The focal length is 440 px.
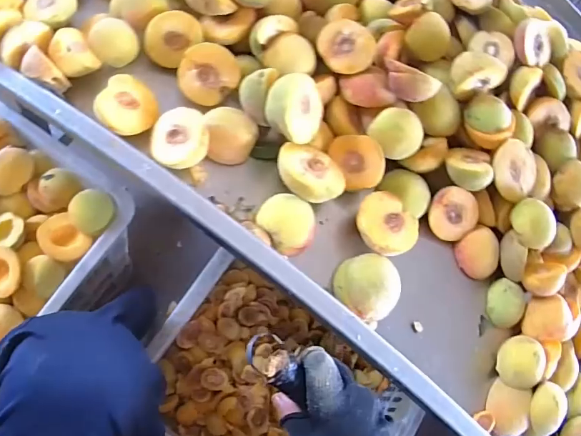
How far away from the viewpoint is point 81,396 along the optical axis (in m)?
0.256

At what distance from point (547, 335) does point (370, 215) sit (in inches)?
10.15

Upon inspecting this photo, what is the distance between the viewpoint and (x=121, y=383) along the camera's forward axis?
28.0 cm

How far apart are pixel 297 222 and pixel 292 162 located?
2.23 inches

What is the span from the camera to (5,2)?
387 mm

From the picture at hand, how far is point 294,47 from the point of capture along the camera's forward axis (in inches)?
17.59

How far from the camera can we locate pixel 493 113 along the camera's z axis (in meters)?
0.443

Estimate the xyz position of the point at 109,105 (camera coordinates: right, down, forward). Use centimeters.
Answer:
(-16.3, -11.1, 38.0)

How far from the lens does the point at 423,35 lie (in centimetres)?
44.6

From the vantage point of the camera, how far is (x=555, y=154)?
47.9 cm

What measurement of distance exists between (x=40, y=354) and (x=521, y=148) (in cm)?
50.9

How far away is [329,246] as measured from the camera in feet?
1.515

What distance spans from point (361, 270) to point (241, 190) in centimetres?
13.7

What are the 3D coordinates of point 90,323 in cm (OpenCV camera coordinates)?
(-14.7, 7.8, 29.5)

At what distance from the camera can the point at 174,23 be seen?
42.2cm

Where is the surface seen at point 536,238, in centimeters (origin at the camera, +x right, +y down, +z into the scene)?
(27.7, 1.0, 43.3)

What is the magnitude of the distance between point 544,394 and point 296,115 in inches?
15.54
